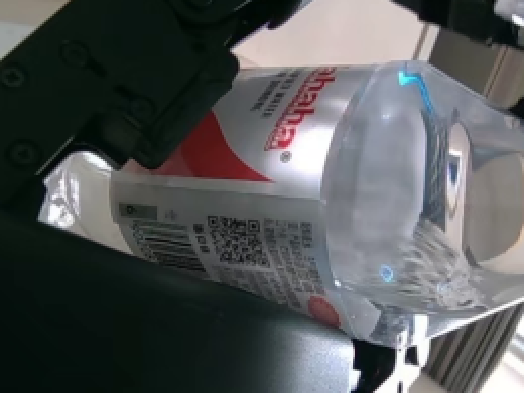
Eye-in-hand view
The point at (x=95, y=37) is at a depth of 7.8 centimeters.
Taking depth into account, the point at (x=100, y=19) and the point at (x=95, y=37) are 0.3 centimeters apart.
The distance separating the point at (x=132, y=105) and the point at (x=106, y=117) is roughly 0.4 centimeters.
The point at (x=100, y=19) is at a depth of 7.9 centimeters.
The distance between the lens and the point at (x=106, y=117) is 7.9 centimeters.
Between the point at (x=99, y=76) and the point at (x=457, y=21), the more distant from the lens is the point at (x=457, y=21).
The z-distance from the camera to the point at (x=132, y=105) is 8.0 centimeters.
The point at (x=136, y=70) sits 8.0 centimeters from the camera.
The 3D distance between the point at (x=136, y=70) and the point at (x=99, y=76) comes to 0.5 centimeters.
